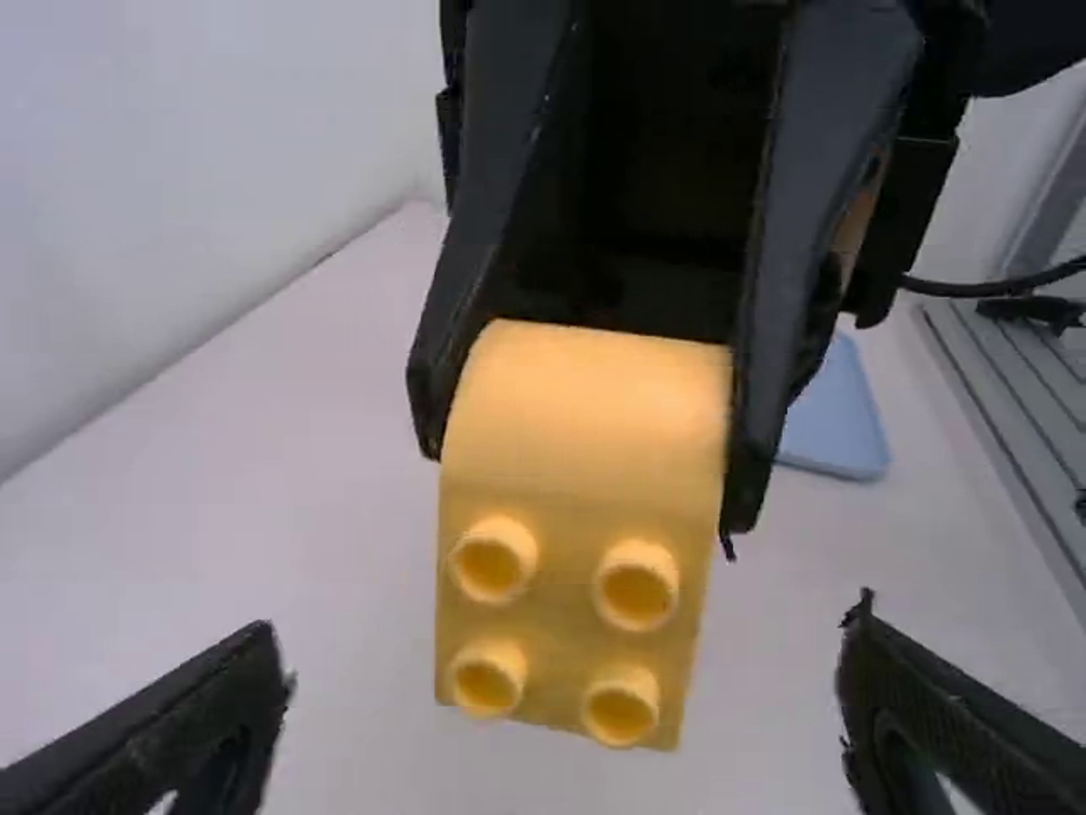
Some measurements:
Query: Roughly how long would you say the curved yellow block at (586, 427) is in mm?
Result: 51 millimeters, roughly.
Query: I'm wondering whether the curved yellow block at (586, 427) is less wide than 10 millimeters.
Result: no
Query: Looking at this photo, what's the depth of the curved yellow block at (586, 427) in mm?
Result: The camera is 76 millimeters from the curved yellow block at (586, 427).
